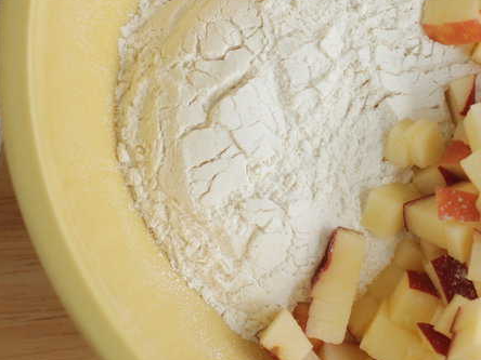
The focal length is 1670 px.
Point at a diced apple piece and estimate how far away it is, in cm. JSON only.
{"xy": [336, 285], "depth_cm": 46.9}
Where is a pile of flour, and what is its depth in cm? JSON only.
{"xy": [300, 45], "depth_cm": 46.3}
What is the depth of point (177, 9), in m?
0.479
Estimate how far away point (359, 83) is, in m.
0.469
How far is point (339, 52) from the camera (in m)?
0.466
